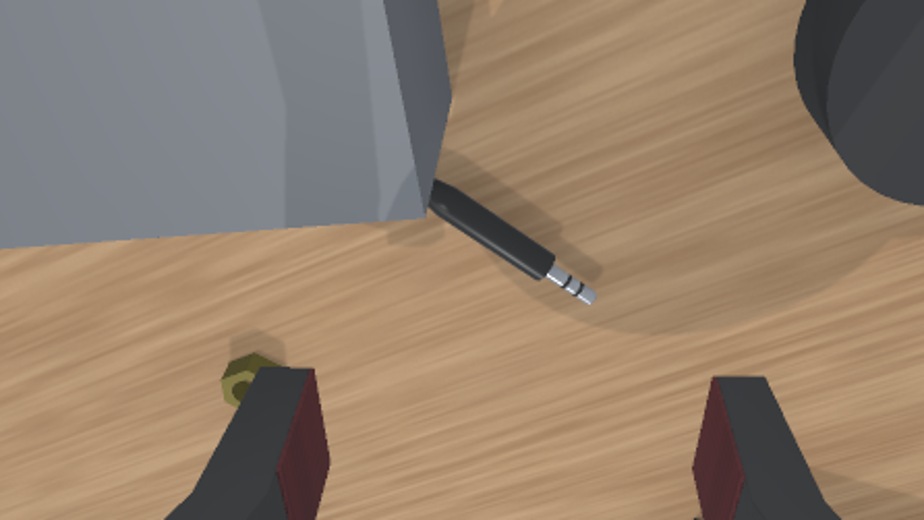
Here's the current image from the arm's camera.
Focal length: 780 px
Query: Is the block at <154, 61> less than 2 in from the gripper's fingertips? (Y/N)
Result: N
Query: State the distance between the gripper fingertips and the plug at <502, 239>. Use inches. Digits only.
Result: 2.0
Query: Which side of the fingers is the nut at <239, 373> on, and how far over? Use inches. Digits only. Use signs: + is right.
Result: -2.6
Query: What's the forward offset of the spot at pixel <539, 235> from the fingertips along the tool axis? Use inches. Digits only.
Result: 2.2
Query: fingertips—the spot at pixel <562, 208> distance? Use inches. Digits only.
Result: 2.3
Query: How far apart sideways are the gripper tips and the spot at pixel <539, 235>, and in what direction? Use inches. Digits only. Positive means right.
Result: 0.2
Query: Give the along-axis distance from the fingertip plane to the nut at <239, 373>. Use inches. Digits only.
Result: 2.0
